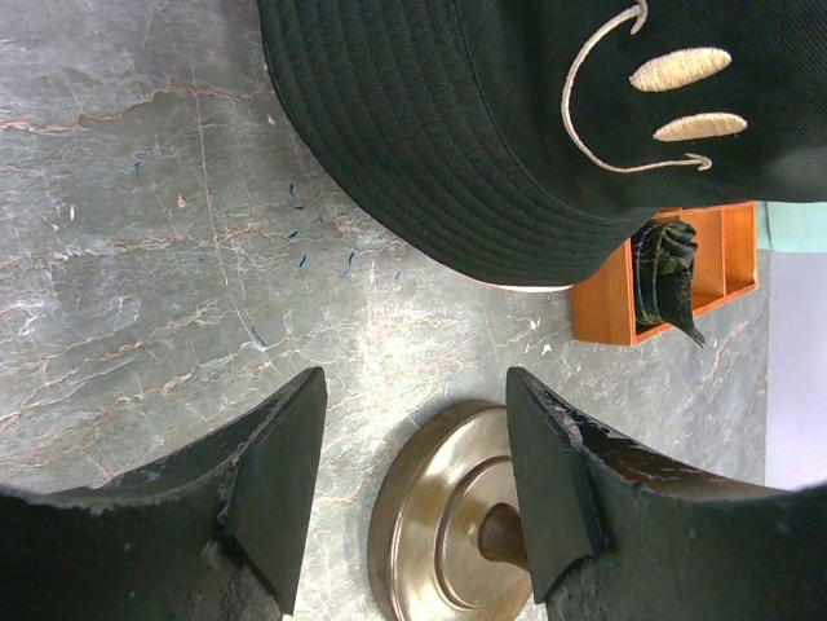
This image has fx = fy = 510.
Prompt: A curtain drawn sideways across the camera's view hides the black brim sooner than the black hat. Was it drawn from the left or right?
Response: Left

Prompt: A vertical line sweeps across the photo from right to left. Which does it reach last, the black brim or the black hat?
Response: The black brim

